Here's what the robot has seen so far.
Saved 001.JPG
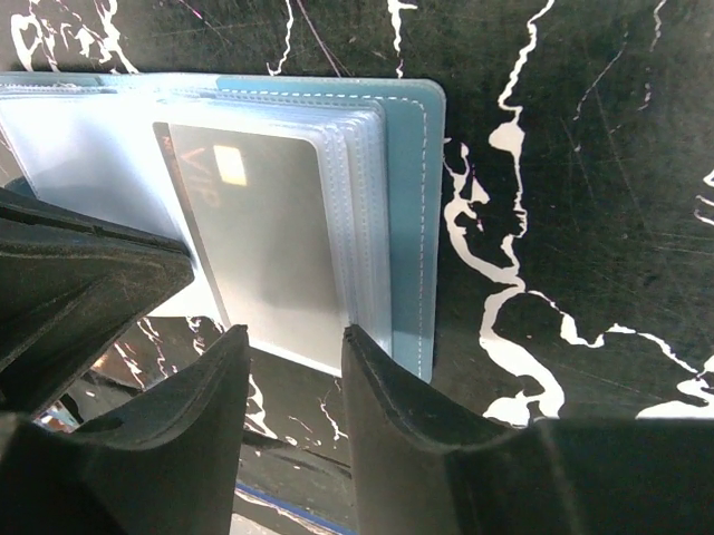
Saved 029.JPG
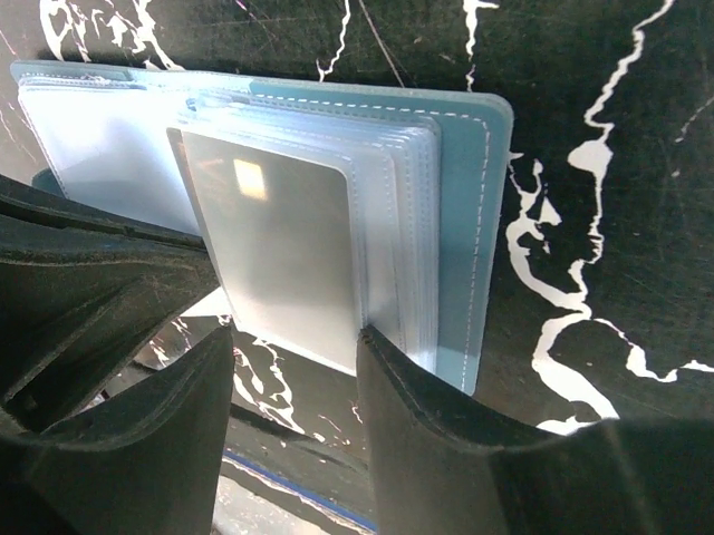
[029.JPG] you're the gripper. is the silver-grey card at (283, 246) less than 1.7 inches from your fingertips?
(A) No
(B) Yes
B
